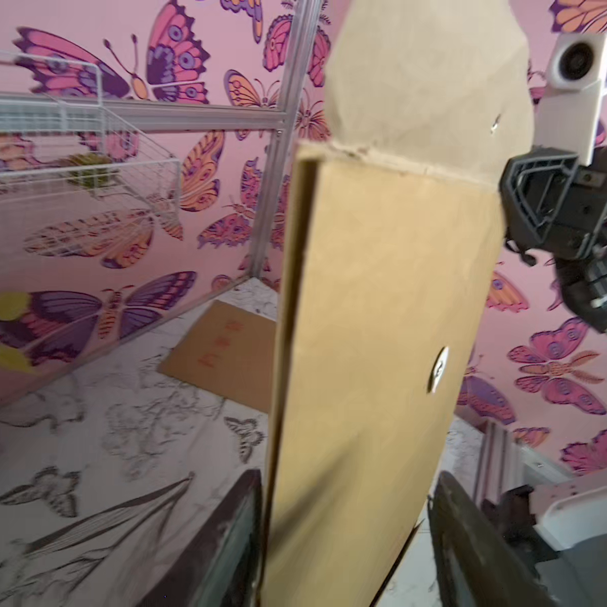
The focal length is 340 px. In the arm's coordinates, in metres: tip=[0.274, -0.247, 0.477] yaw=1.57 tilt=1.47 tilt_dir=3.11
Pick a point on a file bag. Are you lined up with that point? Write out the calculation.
File bag: at (379, 315)
Where the gripper would land if lowered vertically: (335, 516)
Error right in the image ≈ -0.006 m (measured in the arm's xy plane; from this camera angle, the point appears right of the landing spot)
Error up in the image ≈ 0.018 m
Image right, in the arm's axes = (cos(yaw), sin(yaw)) = (cos(1.57), sin(1.57)) = (0.001, 1.000)
Image up, in the arm's axes = (-sin(yaw), cos(yaw)) = (-1.000, 0.001)
Move = error right × image right + error up × image up = -0.006 × (0.001, 1.000) + 0.018 × (-1.000, 0.001) = (-0.018, -0.006) m
Target = tip + move = (0.274, -0.247) + (-0.018, -0.006) = (0.256, -0.253) m
Length of the move = √((-0.018)² + (-0.006)²) = 0.019 m
Lined up (within 0.02 m)? 0.019 < 0.02, so yes
